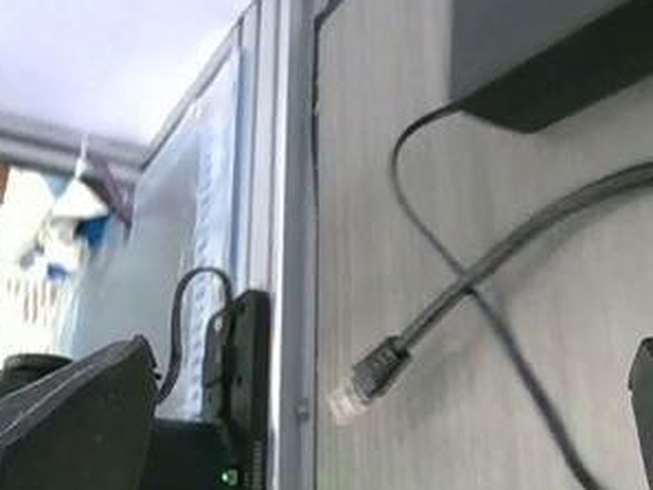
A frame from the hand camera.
(1) How far from the camera would you say the surface at (368,249) is?
[A] 156 millimeters [B] 370 millimeters [C] 570 millimeters [D] 240 millimeters
Solution: [B] 370 millimeters
(2) Report the depth value at the surface at (75,187).
[A] 351 millimeters [B] 1495 millimeters [C] 724 millimeters
Solution: [C] 724 millimeters
(3) What is the depth separation between the surface at (220,449) and the surface at (174,102), the farther of the two?
[A] 247 millimeters [B] 454 millimeters [C] 834 millimeters
Solution: [A] 247 millimeters
(4) Guess how far the surface at (284,62) is from the lens.
[A] 318 millimeters [B] 719 millimeters [C] 479 millimeters
Solution: [C] 479 millimeters
(5) The surface at (458,170) is how far from the camera?
[A] 222 millimeters [B] 316 millimeters [C] 156 millimeters
Solution: [B] 316 millimeters
(6) What's the range from the camera to the surface at (495,431)?
[A] 267 millimeters [B] 151 millimeters
Solution: [A] 267 millimeters
